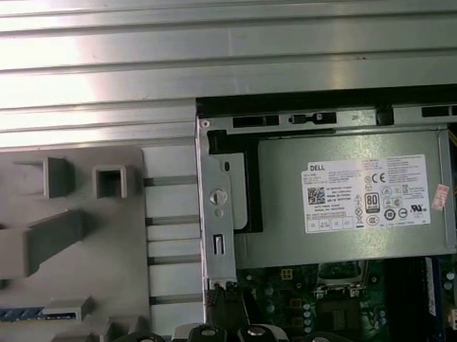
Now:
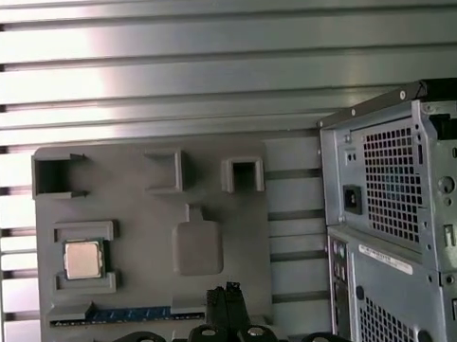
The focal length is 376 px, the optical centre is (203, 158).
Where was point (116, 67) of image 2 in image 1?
[7, 79]
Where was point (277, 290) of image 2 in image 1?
[155, 292]
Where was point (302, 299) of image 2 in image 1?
[180, 303]
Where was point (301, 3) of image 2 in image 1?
[185, 17]
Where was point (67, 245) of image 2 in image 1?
out of view
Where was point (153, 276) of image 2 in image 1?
[34, 278]
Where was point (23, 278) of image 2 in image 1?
out of view
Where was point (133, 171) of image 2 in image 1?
[18, 178]
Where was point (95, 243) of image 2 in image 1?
out of view
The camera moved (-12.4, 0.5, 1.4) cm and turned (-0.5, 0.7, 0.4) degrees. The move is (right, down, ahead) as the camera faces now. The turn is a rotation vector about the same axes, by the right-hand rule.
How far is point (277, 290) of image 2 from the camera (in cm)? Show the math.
Match in image 1: (155, 292)
Lens distortion: small
Corrected for the turn = (155, 292) rotated by (0.5, -0.7, -0.4) degrees = (151, 289)
Shift in x = 151 - 277 = -126 px
Pixels from centre = 151 - 203 = -52 px
Depth = (focal length * move right - pixels from centre * move ahead) / shift = (376 * (-12.4) - (-52) * 1.4) / (-126) = (-4662.4 - (-72.8)) / (-126) = -4589.6 / (-126) = 36.4 cm
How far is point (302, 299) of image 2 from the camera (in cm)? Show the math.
Match in image 1: (180, 303)
Lens distortion: small
Corrected for the turn = (180, 303) rotated by (0.5, -0.7, -0.4) degrees = (176, 300)
Shift in x = 176 - 302 = -126 px
Pixels from centre = 176 - 203 = -27 px
Depth = (focal length * move right - pixels from centre * move ahead) / shift = (376 * (-12.4) - (-27) * 1.4) / (-126) = (-4662.4 - (-37.8)) / (-126) = -4624.6 / (-126) = 36.7 cm
